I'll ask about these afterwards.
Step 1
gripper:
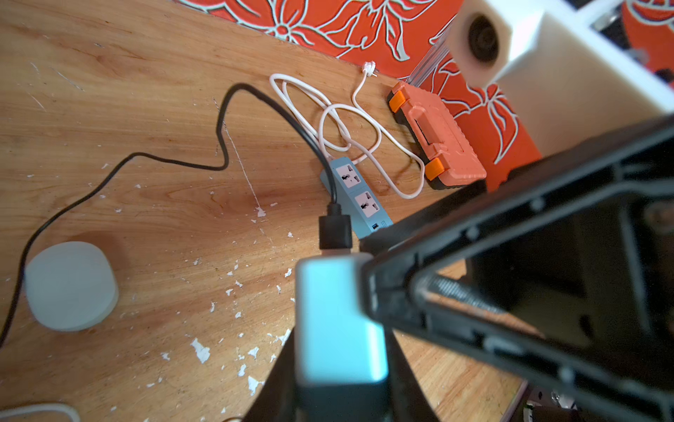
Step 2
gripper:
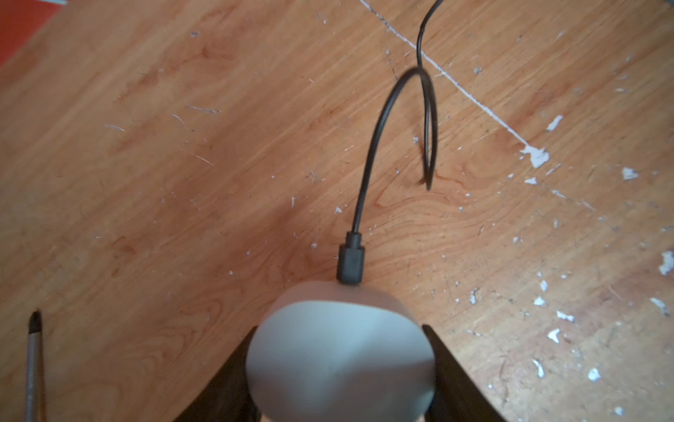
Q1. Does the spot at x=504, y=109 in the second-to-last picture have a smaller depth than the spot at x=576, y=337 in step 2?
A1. No.

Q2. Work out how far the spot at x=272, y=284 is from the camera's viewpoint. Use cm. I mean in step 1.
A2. 25.9 cm.

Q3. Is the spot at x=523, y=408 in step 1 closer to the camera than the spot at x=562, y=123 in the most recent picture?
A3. No.

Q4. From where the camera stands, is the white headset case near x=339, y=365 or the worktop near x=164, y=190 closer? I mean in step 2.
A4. The white headset case.

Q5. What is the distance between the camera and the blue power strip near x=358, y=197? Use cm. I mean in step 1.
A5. 34.8 cm.

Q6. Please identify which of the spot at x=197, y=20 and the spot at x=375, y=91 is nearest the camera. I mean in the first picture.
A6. The spot at x=197, y=20.

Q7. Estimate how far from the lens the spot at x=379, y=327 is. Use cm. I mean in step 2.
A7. 7.0 cm.

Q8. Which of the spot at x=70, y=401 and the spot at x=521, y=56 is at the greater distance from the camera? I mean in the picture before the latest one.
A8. The spot at x=70, y=401.

